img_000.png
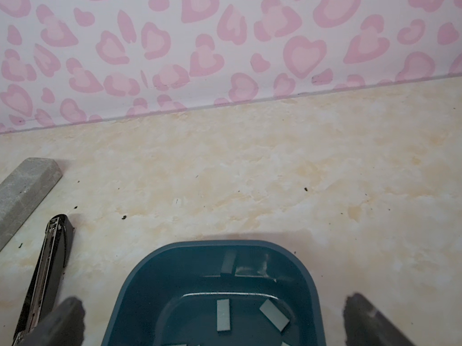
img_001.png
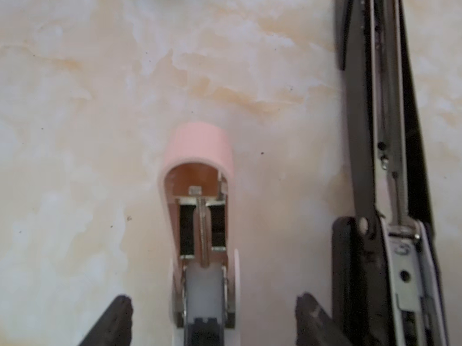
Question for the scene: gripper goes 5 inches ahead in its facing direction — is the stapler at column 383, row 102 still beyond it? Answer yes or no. No.
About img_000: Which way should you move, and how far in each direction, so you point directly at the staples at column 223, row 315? Right by 0.5 inches, down by 7.0 inches.
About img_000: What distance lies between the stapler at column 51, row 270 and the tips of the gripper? Roughly 12.6 inches.
